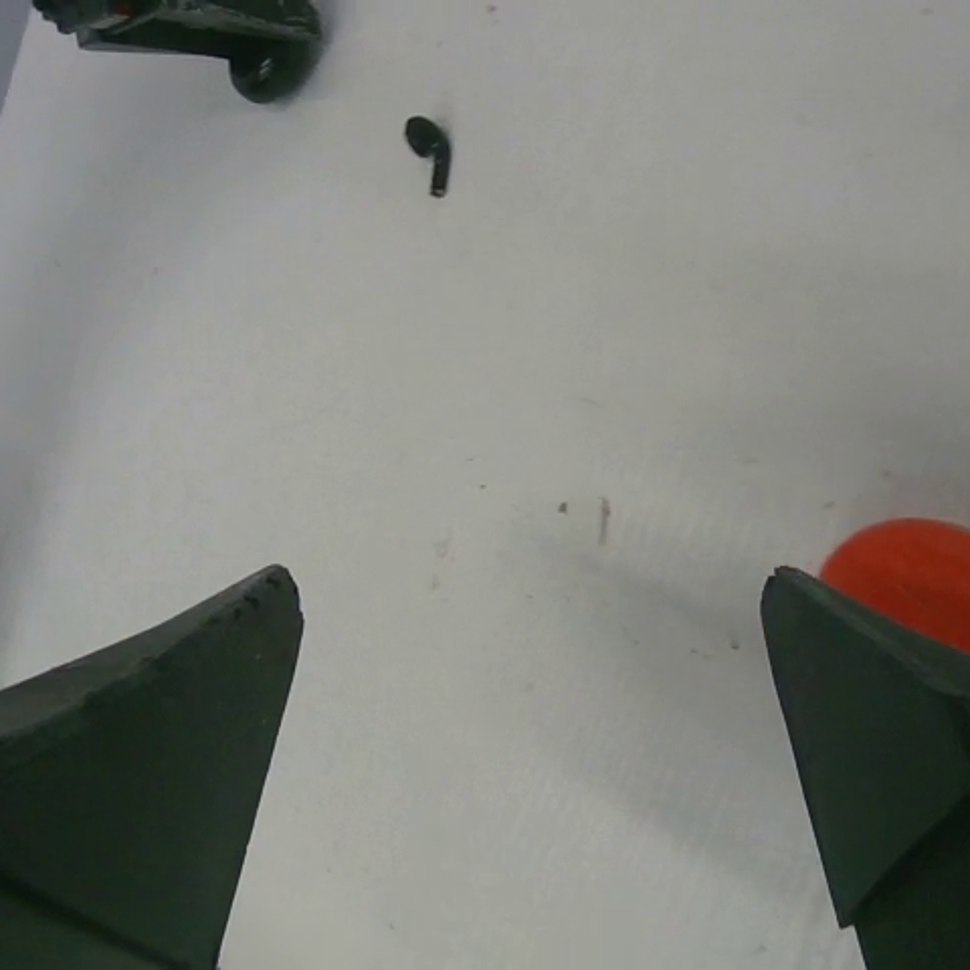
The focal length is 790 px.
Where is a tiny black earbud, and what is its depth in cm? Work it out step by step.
Position in the image: (427, 140)
Opposite edges: (418, 118), (447, 182)
Size in pixels = sqrt((447 - 418)**2 + (182 - 118)**2) = 70 px
Actual size ~ 2.8 cm
Depth = focal length * actual size / size in pixels = 790 * 2.8 / 70 = 31.6 cm
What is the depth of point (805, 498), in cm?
21.9
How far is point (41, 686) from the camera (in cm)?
8.8
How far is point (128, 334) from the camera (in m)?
0.44
